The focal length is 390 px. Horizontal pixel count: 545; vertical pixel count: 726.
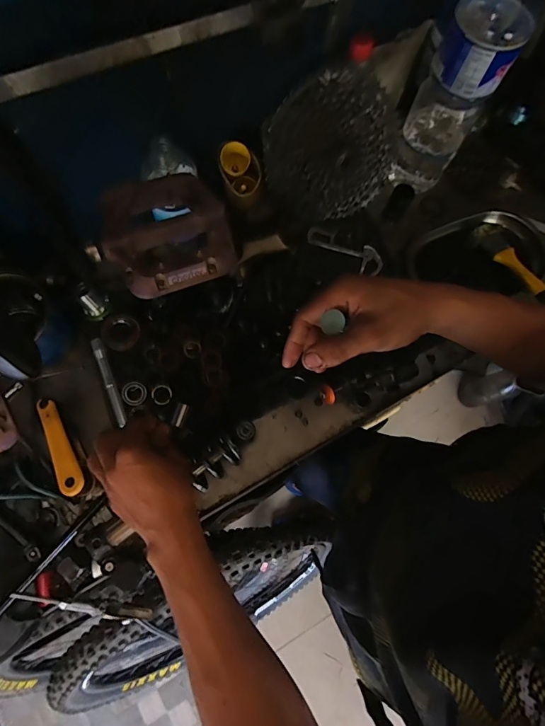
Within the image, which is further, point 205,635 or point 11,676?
point 11,676

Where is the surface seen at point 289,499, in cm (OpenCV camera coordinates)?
(5.5, 45.6, 131.1)

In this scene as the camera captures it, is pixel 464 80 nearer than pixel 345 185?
Yes

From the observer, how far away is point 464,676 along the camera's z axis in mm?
255

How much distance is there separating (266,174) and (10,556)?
1.941 ft

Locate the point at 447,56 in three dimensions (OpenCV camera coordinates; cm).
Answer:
(20.5, -35.8, 46.1)

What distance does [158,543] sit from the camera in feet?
1.19

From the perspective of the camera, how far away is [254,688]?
0.30 meters

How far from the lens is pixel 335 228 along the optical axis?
625 millimetres

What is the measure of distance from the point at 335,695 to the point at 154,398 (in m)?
1.17

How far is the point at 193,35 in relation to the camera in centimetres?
38.8

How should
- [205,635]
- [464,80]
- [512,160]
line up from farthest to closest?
[512,160], [464,80], [205,635]

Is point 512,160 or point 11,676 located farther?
point 11,676

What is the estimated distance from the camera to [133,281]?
29.2 cm

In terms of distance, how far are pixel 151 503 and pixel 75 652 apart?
20.53 inches

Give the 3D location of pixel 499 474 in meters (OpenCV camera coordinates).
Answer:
(0.172, 0.084, 0.298)

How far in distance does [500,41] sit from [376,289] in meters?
0.34

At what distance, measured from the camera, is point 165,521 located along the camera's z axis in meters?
0.36

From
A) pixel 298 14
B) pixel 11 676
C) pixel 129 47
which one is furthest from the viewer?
pixel 11 676

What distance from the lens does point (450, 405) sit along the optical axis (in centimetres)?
142.5

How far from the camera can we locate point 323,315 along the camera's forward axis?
35.2 cm

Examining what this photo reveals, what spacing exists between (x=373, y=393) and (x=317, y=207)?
296 mm

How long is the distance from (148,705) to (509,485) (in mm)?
1365
